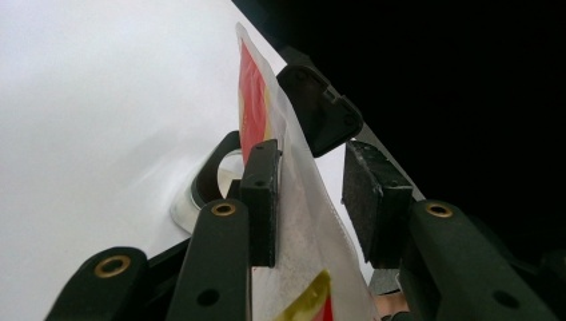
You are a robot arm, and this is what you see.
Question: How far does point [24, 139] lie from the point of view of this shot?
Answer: Approx. 22.7 cm.

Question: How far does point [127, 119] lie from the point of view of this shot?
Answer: Approx. 27.6 cm.

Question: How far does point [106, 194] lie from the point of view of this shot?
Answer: Approx. 24.4 cm.

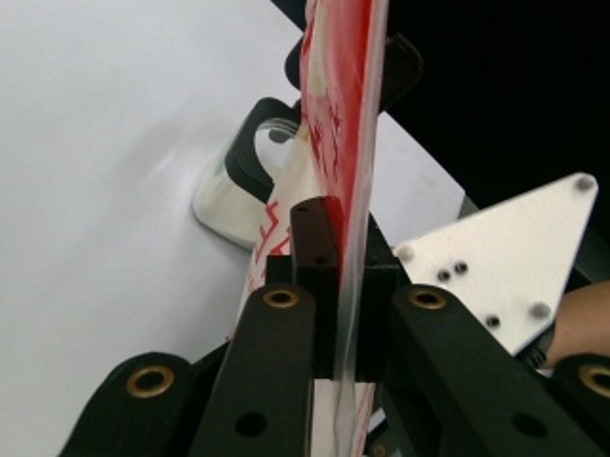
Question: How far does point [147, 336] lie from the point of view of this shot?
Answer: Approx. 25.9 cm.

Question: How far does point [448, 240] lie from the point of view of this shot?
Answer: Approx. 15.7 cm.

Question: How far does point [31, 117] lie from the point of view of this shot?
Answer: Approx. 26.8 cm.

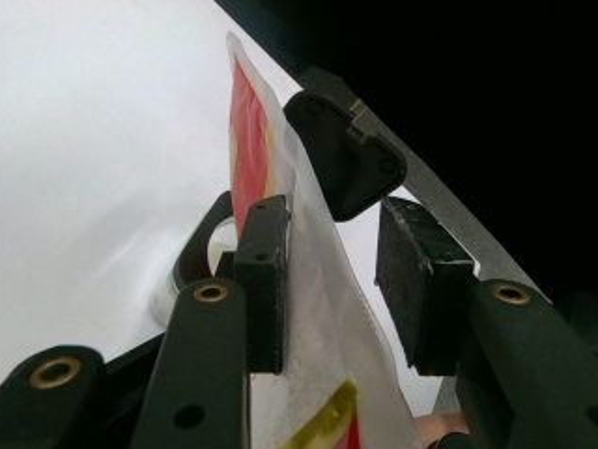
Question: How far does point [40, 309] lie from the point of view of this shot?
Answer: Approx. 24.0 cm.

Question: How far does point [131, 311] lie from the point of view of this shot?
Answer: Approx. 26.4 cm.

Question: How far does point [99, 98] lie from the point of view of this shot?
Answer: Approx. 31.4 cm.

